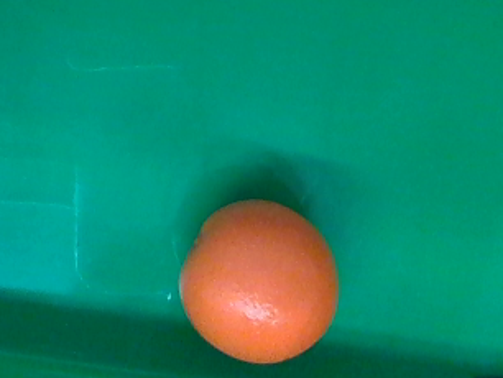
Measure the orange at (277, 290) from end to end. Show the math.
Actual size ≈ 6.8 cm
Edge pixels: (191, 248), (332, 318)
Size in pixels = √((332 - 191)² + (318 - 248)²) = 157 px
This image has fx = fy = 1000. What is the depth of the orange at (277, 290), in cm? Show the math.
Depth = focal length · actual size / size in pixels = 1000 · 6.8 / 157 = 43.3 cm
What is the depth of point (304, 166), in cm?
49.4
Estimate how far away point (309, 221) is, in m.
0.497
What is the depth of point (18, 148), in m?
0.490
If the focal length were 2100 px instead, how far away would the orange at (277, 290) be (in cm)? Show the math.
Depth = focal length · actual size / size in pixels = 2100 · 6.8 / 157 = 91.0 cm
